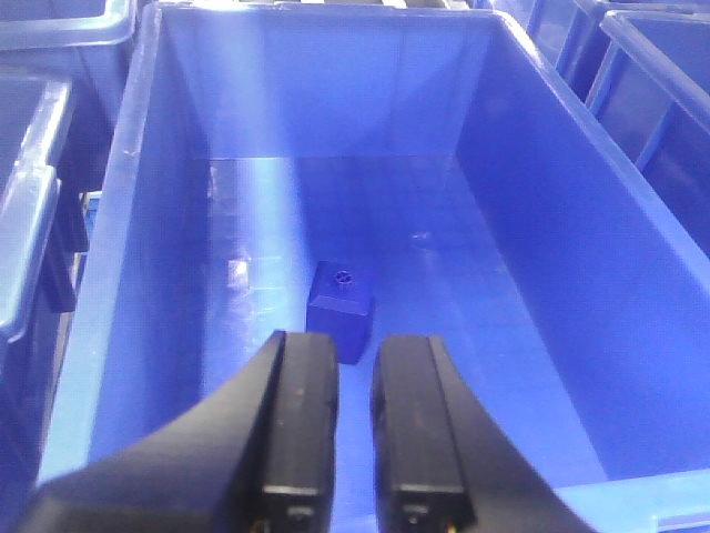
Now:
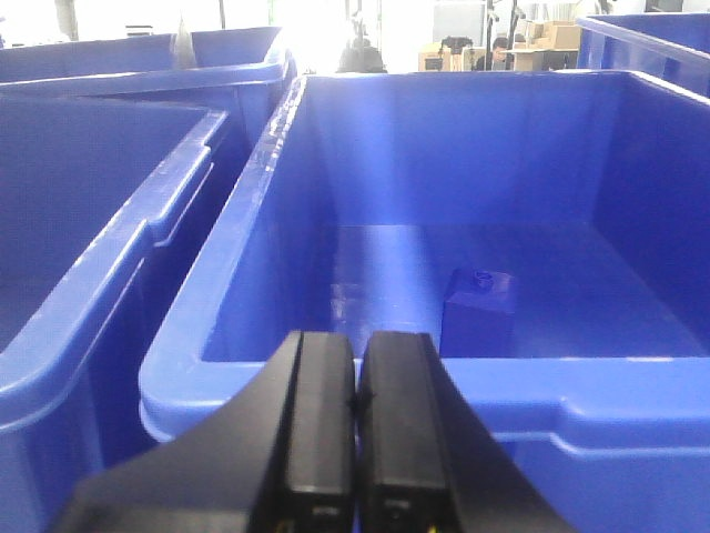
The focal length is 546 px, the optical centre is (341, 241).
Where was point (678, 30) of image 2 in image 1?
out of view
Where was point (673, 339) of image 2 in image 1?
[503, 293]
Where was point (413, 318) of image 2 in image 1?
[286, 282]
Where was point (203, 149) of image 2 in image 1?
[44, 169]
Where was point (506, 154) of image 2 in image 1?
[379, 91]
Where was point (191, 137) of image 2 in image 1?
[27, 142]
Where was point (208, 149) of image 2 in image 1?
[49, 167]
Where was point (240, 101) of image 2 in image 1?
[83, 60]
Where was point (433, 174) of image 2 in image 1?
[307, 110]
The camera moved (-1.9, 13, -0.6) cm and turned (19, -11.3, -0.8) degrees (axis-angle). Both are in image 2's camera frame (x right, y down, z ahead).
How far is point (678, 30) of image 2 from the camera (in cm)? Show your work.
In image 1: out of view, so can't triangulate
Estimated depth ≈ 92.3 cm
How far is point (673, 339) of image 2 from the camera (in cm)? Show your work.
In image 1: (503, 293)
Lens distortion: small
Without the rotation = (503, 293) rotated by (-19, 11.3, 0.8) degrees = (652, 508)
Disparity in y = 508 − 339 = 169 px
Pixels from centre = 508 − 241 = 267 px
Depth = (focal length × move down − pixels from centre × move ahead) ÷ disparity = (546 × 13 − 267 × (-0.6)) ÷ 169 = (7098 − (-160.2)) ÷ 169 = 7258.2 ÷ 169 = 42.9 cm
